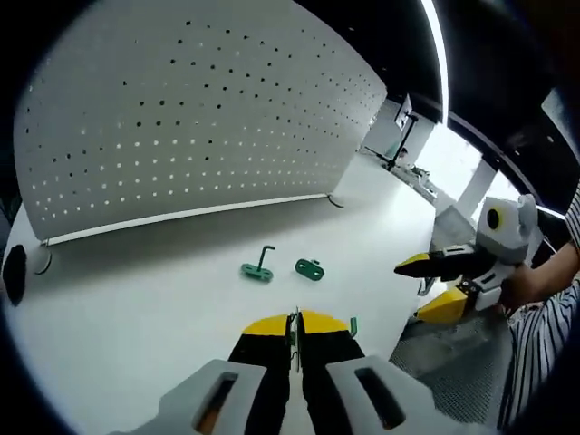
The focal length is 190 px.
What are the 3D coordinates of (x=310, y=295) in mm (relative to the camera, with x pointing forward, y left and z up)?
(260, -26, -103)

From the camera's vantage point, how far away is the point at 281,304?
0.232 metres

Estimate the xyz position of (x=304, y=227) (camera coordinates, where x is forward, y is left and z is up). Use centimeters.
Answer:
(39.0, -2.6, -0.7)

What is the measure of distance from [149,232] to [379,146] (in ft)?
16.772

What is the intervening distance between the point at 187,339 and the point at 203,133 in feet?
0.818

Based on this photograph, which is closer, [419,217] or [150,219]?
[150,219]

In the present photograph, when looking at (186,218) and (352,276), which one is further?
(352,276)

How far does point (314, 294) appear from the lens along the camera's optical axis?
0.264 meters

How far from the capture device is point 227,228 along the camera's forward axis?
0.304 meters

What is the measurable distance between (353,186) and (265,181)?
50.6cm

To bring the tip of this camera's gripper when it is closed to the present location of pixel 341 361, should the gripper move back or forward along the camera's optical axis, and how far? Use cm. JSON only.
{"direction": "back", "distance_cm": 6.9}

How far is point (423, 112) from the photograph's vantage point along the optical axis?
367.6 cm

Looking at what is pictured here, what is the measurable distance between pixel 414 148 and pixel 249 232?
5476 millimetres

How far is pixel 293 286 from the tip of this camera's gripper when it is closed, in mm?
144

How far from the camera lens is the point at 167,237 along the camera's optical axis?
0.781 feet

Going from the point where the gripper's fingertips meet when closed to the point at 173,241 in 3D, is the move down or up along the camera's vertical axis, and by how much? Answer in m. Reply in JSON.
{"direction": "up", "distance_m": 0.024}

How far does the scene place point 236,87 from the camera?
0.198 metres

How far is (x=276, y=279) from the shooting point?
262mm

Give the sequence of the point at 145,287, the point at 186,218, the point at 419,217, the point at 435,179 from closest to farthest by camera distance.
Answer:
the point at 145,287 < the point at 186,218 < the point at 419,217 < the point at 435,179

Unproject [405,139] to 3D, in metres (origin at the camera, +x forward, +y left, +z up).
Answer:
(1.692, -1.245, 0.925)

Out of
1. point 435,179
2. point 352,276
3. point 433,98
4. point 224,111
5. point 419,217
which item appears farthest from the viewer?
point 435,179

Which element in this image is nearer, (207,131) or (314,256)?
(207,131)

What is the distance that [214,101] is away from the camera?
0.640 ft

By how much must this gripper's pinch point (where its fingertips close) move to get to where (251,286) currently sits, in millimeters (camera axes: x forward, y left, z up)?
(113, 50, -32)

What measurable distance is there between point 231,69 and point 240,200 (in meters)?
0.233

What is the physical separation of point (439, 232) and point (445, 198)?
4.099 metres

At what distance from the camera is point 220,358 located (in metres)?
0.150
